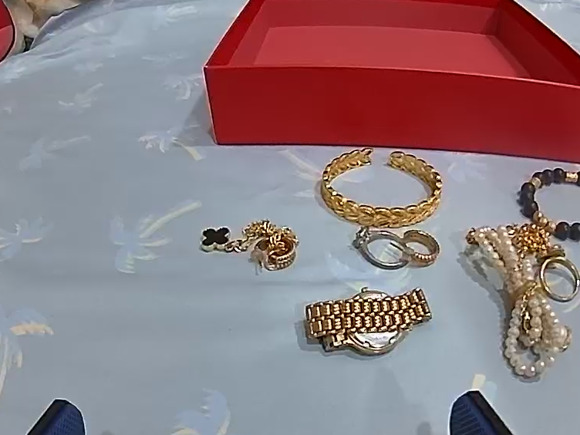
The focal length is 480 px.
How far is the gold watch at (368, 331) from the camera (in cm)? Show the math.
Real span ~ 2.3 cm
Endpoints: (368, 289), (368, 355)
Span in the image = 355 - 289 = 66 px
Distance from the camera = focal length * real span / span in the image = 480 * 2.3 / 66 = 16.7 cm
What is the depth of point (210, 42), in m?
0.420
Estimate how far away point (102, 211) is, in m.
0.233
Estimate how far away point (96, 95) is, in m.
0.354
